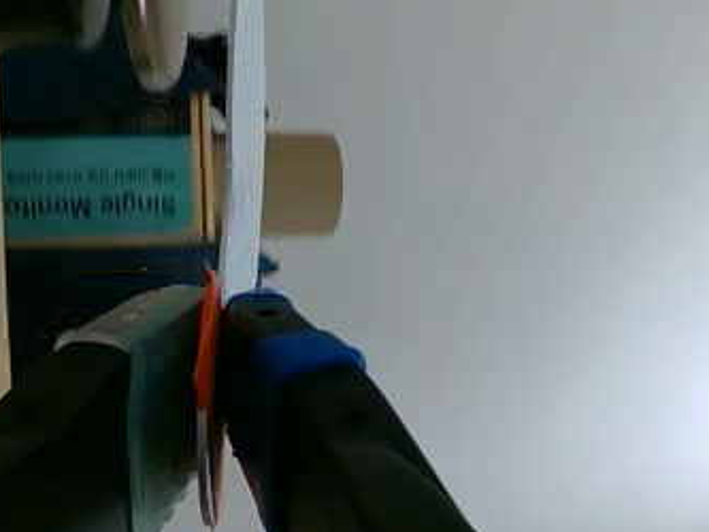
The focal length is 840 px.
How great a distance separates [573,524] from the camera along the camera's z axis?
1.99 meters

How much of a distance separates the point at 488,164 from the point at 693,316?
1.667 feet

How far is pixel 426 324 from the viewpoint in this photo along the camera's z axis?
1.45 metres

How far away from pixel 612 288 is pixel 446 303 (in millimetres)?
270

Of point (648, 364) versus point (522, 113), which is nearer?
point (522, 113)

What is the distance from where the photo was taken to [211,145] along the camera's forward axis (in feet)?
1.90

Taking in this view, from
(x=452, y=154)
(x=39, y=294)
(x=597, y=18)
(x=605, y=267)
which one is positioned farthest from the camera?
(x=605, y=267)

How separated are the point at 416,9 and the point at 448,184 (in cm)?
28.4

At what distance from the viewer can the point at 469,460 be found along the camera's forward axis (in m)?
1.78

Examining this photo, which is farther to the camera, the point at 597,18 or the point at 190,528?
the point at 190,528

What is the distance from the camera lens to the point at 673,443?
1733mm

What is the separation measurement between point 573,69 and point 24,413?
1.09 meters

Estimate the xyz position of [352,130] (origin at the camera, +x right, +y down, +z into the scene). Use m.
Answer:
(-0.004, -0.183, 1.149)

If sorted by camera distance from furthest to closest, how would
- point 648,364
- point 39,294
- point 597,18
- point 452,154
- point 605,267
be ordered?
point 648,364
point 605,267
point 452,154
point 597,18
point 39,294

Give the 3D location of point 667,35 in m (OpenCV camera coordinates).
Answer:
(0.385, -0.285, 1.064)

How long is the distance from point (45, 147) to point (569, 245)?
0.95 metres

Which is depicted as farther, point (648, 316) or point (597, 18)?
point (648, 316)

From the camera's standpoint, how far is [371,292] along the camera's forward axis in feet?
4.57

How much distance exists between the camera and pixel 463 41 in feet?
3.47

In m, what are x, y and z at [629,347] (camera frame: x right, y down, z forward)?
(0.485, 0.147, 1.508)

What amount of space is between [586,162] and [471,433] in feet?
2.31

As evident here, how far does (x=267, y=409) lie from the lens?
100 millimetres

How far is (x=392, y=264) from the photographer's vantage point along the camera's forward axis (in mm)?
1345
